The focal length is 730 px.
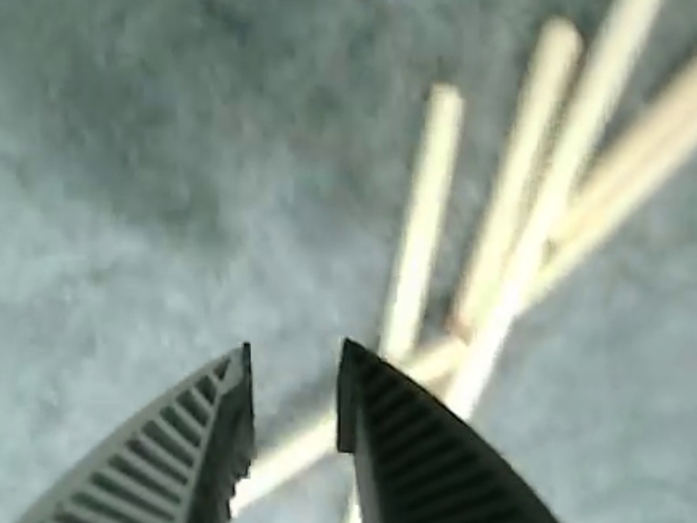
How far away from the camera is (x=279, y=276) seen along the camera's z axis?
14.6 cm

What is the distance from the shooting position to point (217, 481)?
101 millimetres

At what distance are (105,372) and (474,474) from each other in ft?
0.278

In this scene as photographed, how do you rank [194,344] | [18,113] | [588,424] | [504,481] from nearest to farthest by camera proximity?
1. [504,481]
2. [18,113]
3. [194,344]
4. [588,424]

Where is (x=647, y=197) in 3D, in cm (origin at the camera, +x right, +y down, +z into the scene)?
(6.1, -1.3, 15.3)

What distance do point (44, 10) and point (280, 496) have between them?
0.113 meters

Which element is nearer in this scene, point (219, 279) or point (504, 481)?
point (504, 481)

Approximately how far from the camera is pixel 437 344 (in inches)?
6.17

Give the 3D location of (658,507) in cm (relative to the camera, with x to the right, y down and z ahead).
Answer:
(8.2, 6.5, 19.4)

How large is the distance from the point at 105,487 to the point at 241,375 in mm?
31

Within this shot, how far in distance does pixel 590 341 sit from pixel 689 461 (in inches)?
2.04

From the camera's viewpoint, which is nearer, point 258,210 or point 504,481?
point 504,481

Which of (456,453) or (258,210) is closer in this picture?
(456,453)

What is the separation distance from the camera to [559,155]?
14.4 cm

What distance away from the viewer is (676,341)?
0.562 ft

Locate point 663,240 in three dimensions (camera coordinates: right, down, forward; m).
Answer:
(0.067, -0.004, 0.159)

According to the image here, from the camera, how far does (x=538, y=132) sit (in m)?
0.140

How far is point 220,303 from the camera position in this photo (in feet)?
0.480

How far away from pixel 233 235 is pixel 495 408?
0.245 ft

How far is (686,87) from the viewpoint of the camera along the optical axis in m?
0.142

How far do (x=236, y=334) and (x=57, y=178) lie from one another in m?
0.046

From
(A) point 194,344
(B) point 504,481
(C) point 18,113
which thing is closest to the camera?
(B) point 504,481

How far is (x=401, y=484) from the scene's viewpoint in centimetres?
9.5
